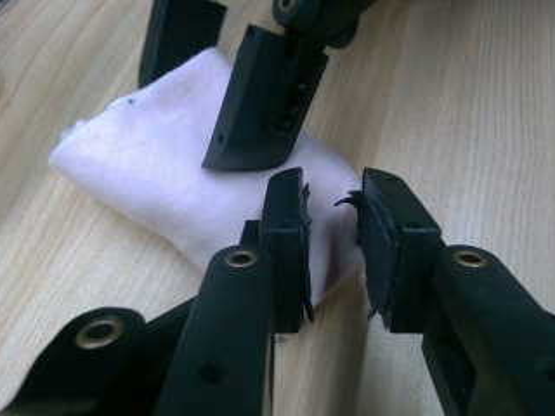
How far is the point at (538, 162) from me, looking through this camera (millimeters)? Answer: 124 mm
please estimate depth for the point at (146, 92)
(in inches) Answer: 4.4 in
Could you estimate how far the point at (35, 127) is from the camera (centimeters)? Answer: 15.6 cm
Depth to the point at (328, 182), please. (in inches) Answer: 4.0 in
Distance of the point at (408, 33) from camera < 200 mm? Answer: Yes
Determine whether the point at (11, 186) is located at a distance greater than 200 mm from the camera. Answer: No
